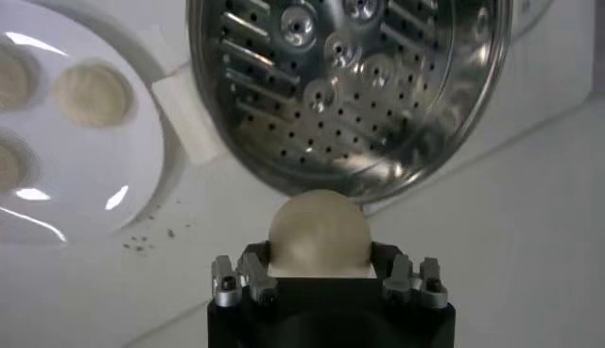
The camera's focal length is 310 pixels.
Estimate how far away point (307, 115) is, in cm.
35.2
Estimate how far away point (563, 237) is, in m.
0.542
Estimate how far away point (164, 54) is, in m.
0.422
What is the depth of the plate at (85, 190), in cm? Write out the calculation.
True span ≈ 30.0 cm
Edge pixels: (81, 26), (81, 240)
Span in the image = 240 - 26 = 214 px
Depth = focal length × true span / span in the image = 310 × 30.0 / 214 = 43.5 cm
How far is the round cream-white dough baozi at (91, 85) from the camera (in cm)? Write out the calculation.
True span ≈ 7.6 cm
Edge pixels: (91, 64), (91, 126)
Span in the image = 126 - 64 = 62 px
Depth = focal length × true span / span in the image = 310 × 7.6 / 62 = 38.0 cm
